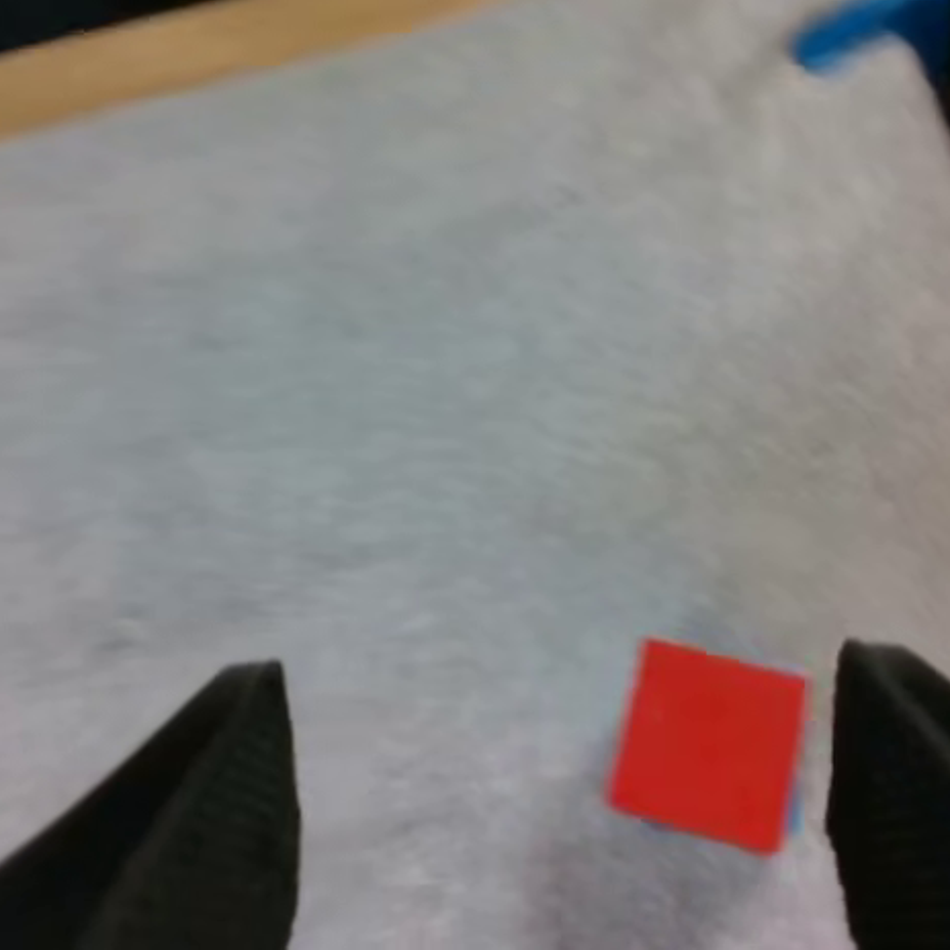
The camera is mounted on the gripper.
In reality, the red cube at (707, 746) is 4 cm wide.
